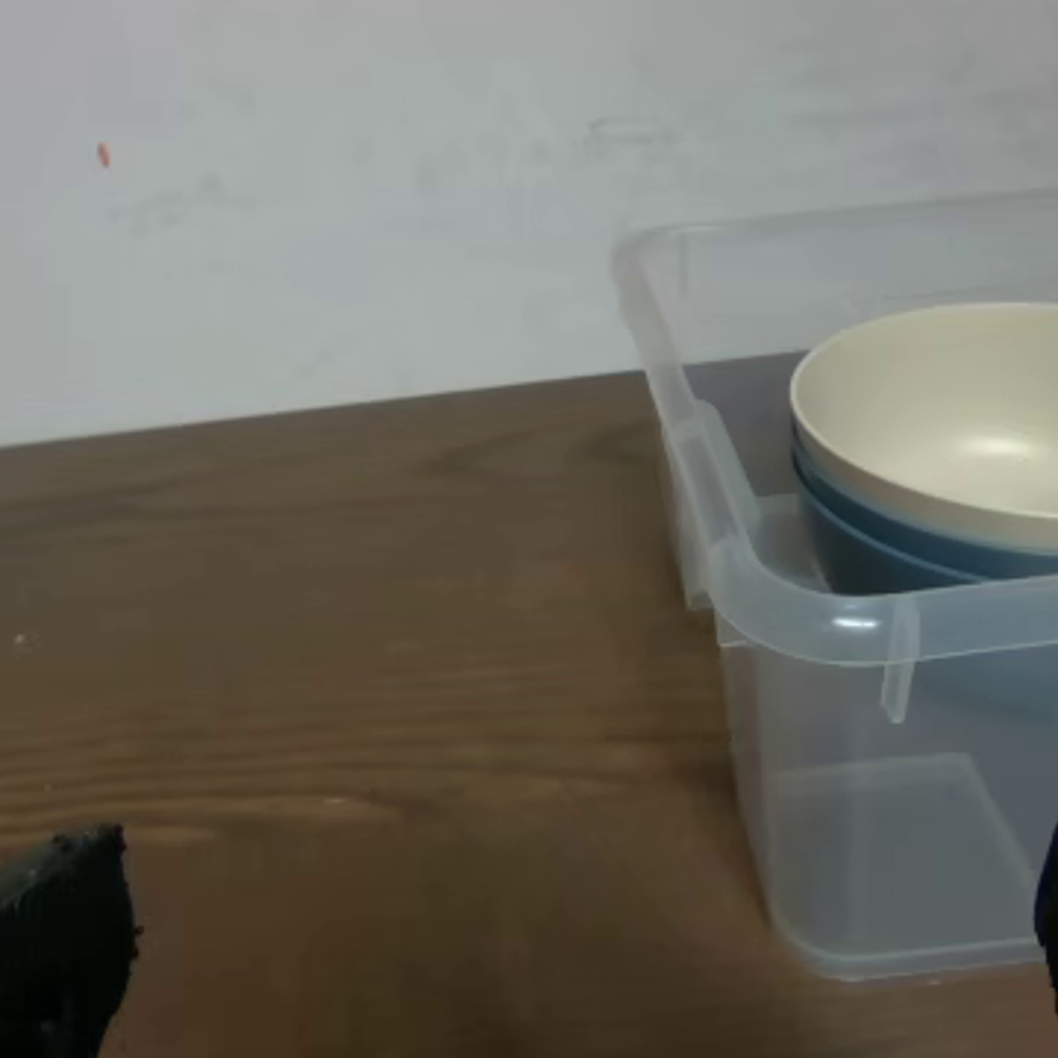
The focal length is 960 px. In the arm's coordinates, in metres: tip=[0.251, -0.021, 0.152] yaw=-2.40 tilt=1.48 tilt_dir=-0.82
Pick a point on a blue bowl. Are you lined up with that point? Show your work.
Blue bowl: at (915, 542)
Going straight down, the gripper lands: below the picture
Offset right in the picture ≈ 0.100 m
Offset up in the picture ≈ 0.182 m
Picture right, in the arm's axes = (cos(yaw), sin(yaw)) = (cos(-2.40), sin(-2.40)) = (-0.737, -0.675)
Picture up, in the arm's axes = (-sin(yaw), cos(yaw)) = (0.675, -0.737)
Move = offset right · picture right + offset up · picture up = 0.100 · (-0.737, -0.675) + 0.182 · (0.675, -0.737) = (0.049, -0.202) m
New position = tip + move = (0.251, -0.021) + (0.049, -0.202) = (0.300, -0.223) m
Length of the move = √(0.049² + (-0.202)²) = 0.208 m
Lined up (within 0.02 m)? 0.208 ≥ 0.02, so no
